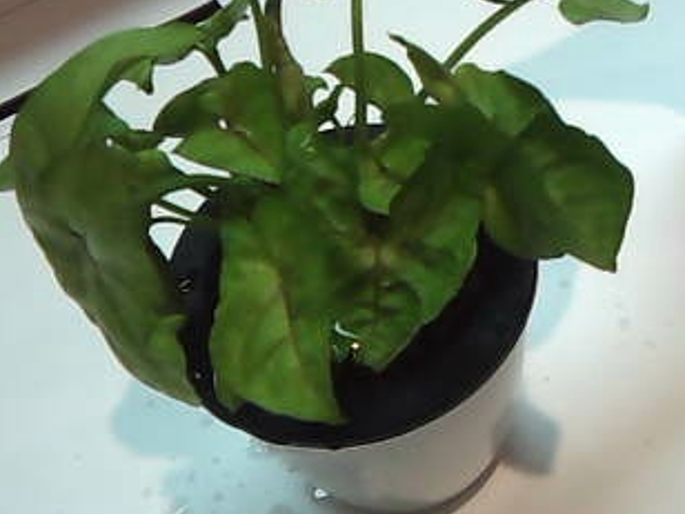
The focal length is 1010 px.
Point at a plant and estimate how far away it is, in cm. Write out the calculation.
Location: (350, 216)
Endpoints: (2, 163), (602, 147)
Size in pixels = √((602 - 2)² + (163 - 147)²) = 600 px
Real size ≈ 15.0 cm
Depth = focal length · real size / size in pixels = 1010 · 15.0 / 600 = 25.2 cm
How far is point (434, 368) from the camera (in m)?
0.328
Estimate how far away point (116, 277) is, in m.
0.212
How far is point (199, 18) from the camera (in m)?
0.635
